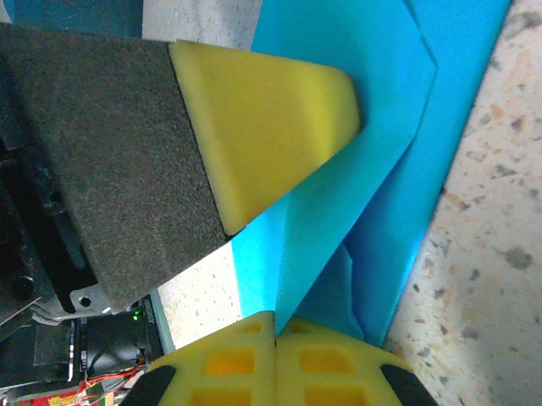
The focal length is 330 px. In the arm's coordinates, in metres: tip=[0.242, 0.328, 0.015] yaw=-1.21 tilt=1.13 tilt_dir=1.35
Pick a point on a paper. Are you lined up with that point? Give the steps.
Paper: pixel (381, 127)
Where the gripper would land, going straight down: (316, 322)
Gap right in the image ~ 0.032 m
Gap up in the image ~ 0.051 m
Image right, in the arm's axes = (cos(yaw), sin(yaw)) = (cos(-1.21), sin(-1.21)) = (0.353, -0.936)
Image up, in the arm's axes = (-sin(yaw), cos(yaw)) = (0.936, 0.353)
Move = gap right * image right + gap up * image up = 0.032 * (0.353, -0.936) + 0.051 * (0.936, 0.353) = (0.059, -0.012) m
New position = tip + move = (0.242, 0.328) + (0.059, -0.012) = (0.301, 0.316) m
Distance to move = sqrt(0.059**2 + (-0.012)**2) = 0.060 m
Lined up (within 0.02 m)? 0.060 >= 0.02, so no
